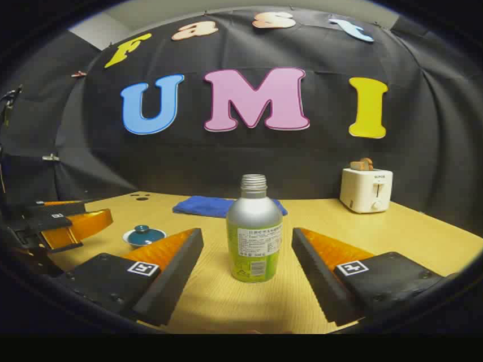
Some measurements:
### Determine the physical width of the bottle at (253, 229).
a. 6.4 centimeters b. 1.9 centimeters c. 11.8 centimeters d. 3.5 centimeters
a. 6.4 centimeters

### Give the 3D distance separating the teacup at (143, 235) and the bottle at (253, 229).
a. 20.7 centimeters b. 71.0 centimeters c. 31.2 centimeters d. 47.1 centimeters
a. 20.7 centimeters

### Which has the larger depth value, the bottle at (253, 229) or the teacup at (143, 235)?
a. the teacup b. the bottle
a. the teacup

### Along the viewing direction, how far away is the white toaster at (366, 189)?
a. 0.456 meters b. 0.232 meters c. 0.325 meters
a. 0.456 meters

